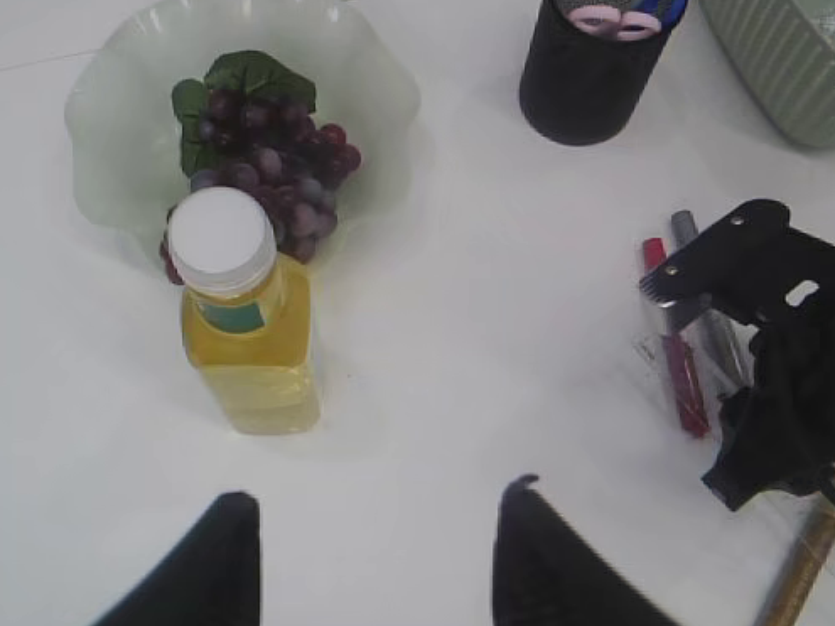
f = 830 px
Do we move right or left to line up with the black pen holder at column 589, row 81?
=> right
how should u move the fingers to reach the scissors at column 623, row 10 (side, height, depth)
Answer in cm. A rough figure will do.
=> right by 15 centimetres; up by 7 centimetres; forward by 42 centimetres
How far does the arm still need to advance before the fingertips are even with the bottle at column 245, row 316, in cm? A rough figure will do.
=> 23 centimetres
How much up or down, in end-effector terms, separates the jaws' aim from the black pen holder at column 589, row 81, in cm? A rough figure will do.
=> up by 3 centimetres
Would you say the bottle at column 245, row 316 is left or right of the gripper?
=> left
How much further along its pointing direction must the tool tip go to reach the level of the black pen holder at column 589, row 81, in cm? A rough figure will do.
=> 43 centimetres
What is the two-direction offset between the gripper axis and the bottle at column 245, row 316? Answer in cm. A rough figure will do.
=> left by 5 centimetres; down by 5 centimetres
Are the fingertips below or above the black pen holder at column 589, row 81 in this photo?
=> below
